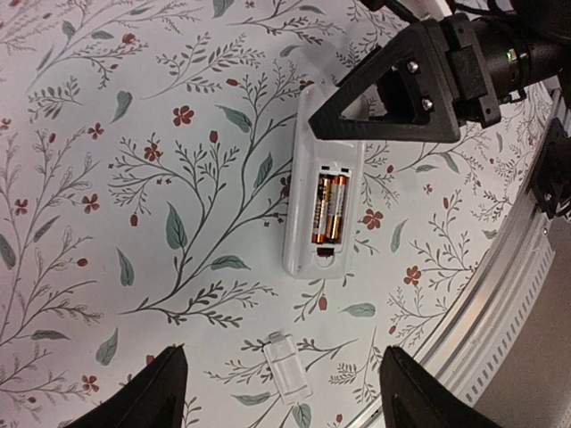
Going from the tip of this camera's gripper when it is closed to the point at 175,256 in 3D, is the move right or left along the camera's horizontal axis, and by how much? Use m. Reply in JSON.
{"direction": "left", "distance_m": 0.074}

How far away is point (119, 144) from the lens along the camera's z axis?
19.7 centimetres

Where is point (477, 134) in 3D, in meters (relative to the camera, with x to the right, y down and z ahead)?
(0.222, -0.086, 0.292)

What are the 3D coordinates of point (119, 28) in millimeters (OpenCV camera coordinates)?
(-142, -157, 206)

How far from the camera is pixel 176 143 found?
20.8 centimetres

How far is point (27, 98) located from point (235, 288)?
233 millimetres

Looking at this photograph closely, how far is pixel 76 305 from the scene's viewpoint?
0.174 m

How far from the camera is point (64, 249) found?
6.96 inches

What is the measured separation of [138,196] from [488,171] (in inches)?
13.62

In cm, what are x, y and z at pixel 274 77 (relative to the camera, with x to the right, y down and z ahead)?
(-0.7, -10.9, 23.5)

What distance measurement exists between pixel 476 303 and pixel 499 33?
0.820 feet

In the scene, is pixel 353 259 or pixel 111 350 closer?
pixel 111 350

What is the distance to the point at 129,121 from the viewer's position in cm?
20.1

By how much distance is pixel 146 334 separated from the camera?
0.605 ft

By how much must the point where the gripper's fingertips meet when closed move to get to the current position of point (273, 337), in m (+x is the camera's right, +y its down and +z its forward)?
(-0.007, 0.039, 0.112)

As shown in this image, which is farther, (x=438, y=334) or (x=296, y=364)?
(x=438, y=334)

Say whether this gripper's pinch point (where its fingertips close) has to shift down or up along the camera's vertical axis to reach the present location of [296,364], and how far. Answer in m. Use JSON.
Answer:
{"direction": "down", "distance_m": 0.063}

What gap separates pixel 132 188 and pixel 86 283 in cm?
7.5

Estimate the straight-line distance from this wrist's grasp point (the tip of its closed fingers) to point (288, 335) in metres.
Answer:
0.122

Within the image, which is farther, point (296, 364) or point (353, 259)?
point (353, 259)

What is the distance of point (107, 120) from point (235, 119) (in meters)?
0.100

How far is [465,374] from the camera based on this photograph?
245 millimetres

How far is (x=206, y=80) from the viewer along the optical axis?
22.0 cm

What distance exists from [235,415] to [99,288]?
0.136 metres

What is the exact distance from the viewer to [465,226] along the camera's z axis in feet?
0.874
